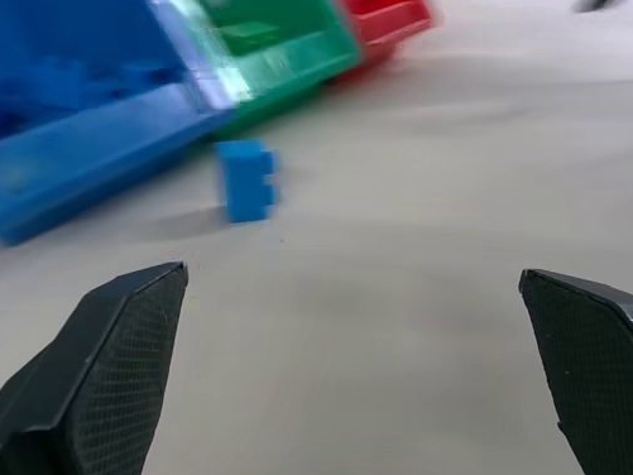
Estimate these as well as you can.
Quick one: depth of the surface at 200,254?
Around 202 millimeters.
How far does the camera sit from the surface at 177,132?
219 millimeters, roughly.
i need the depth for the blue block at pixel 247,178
Depth: 211 millimeters.
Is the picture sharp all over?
No, the bins in the background look blurry, while the gripper fingers are clearer.
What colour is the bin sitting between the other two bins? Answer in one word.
Green
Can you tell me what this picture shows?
Two dark gripper fingers reach over a pale surface where a small blue block stands near a row of blue, green and red bins.
